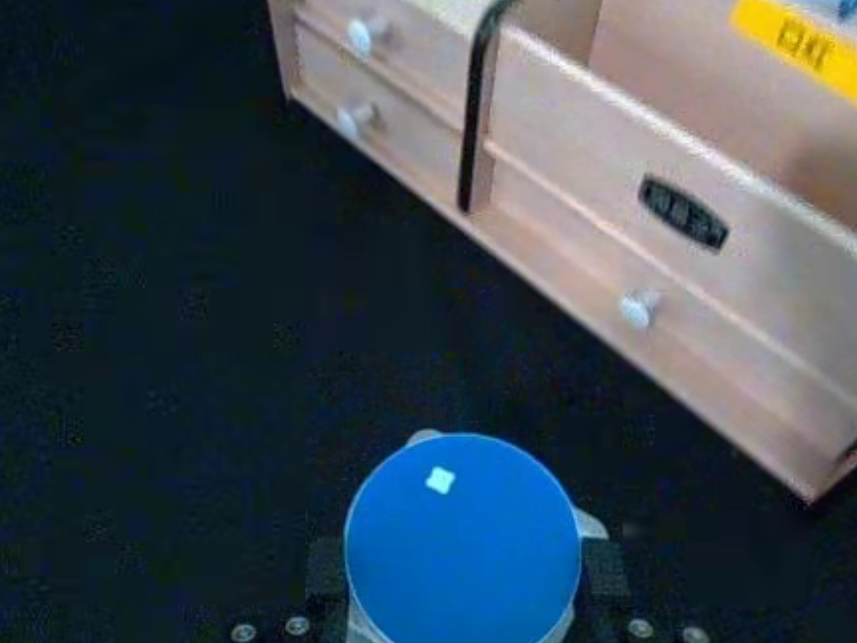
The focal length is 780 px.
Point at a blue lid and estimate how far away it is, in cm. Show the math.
Position in the image: (461, 528)
Endpoints: (346, 551), (580, 551)
Apparent size = 580 - 346 = 234 px
Real size: about 4.6 cm
Distance from the camera = focal length * real size / apparent size = 780 * 4.6 / 234 = 15.3 cm
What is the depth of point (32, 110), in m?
0.35
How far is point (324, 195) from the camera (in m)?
0.32
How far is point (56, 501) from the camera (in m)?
0.25
